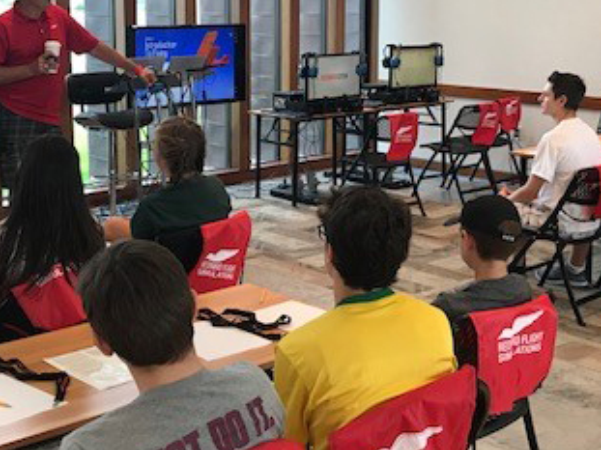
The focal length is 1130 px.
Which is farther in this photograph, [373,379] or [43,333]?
[43,333]

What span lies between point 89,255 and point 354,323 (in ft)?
3.61

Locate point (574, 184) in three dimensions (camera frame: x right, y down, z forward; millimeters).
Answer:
(1397, -206, 5795)

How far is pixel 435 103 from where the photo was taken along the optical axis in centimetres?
995

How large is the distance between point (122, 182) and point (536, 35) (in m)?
3.81

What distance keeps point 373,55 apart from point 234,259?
758 cm

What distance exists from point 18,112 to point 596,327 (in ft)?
11.0

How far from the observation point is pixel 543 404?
472 centimetres

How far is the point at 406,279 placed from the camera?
6.81 meters

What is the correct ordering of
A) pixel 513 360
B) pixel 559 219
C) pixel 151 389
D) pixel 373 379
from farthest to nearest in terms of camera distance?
pixel 559 219 > pixel 513 360 > pixel 373 379 > pixel 151 389

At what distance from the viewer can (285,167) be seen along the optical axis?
10.5m

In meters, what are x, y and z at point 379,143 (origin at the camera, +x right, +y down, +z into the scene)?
(0.78, -0.80, 11.19)

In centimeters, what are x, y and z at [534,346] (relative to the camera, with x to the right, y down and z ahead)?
(60, 31, 291)

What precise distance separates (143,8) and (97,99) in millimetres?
2279

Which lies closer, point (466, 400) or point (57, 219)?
point (466, 400)

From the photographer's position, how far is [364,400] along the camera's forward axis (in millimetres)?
2343

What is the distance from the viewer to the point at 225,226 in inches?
155

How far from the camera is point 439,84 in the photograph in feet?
35.4

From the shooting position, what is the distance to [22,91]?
20.8ft

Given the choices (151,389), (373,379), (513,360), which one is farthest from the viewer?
(513,360)

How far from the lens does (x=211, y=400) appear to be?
196 centimetres

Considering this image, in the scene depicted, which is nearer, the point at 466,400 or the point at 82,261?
the point at 466,400

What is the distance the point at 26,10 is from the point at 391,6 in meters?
5.48
